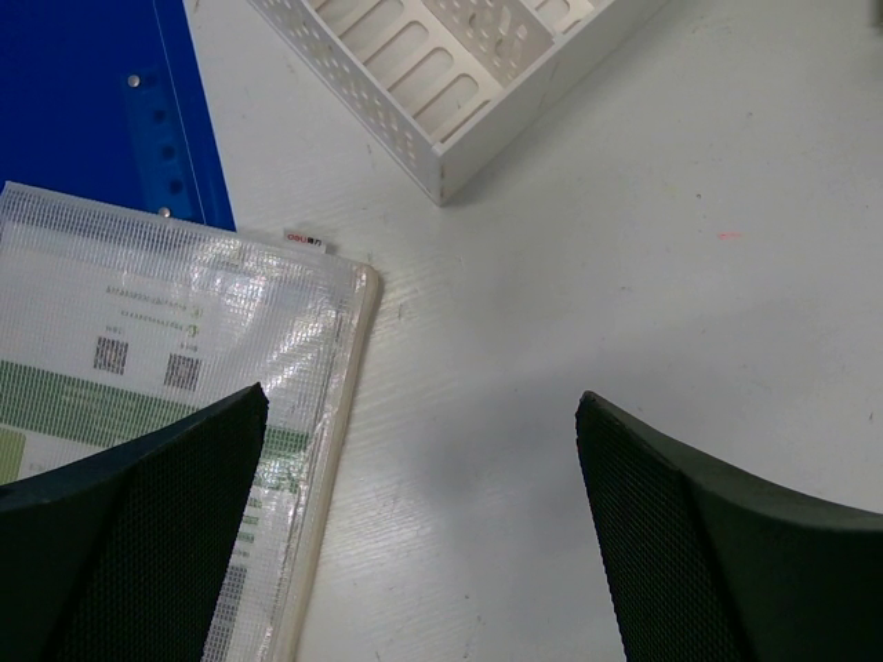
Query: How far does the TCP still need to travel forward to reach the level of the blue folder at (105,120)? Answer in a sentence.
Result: Looking down the gripper's axis, the fingertips are behind the blue folder at (105,120) by 23.2 centimetres.
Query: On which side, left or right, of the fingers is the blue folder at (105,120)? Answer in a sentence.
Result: The lateral correction needed for the blue folder at (105,120) is to the left.
